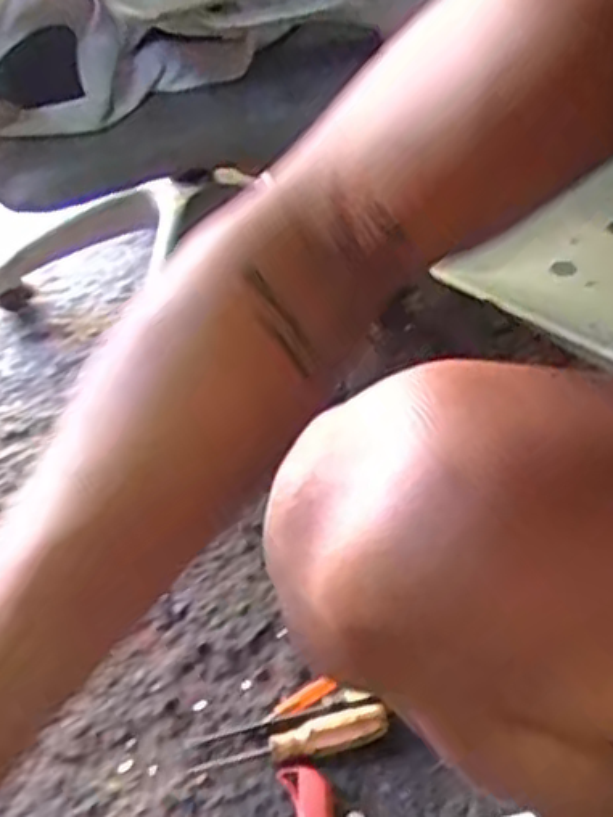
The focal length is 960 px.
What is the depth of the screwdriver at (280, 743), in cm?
77.5
